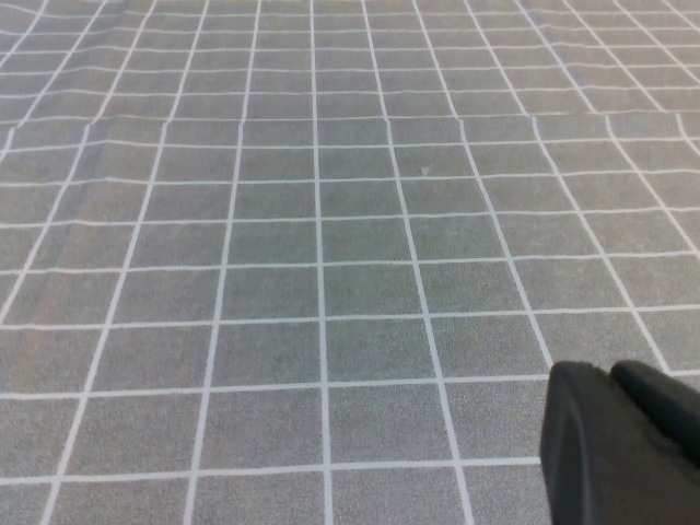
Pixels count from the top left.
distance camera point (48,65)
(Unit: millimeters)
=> Its depth is about 501 mm.
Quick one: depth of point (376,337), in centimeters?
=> Depth: 30.1 cm.
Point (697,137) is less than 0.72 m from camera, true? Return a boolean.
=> True
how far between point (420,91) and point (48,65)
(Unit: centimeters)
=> Close to 27.8 cm.
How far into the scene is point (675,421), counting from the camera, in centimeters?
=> 9.0 cm, roughly.
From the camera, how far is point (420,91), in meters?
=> Depth: 0.485 m.
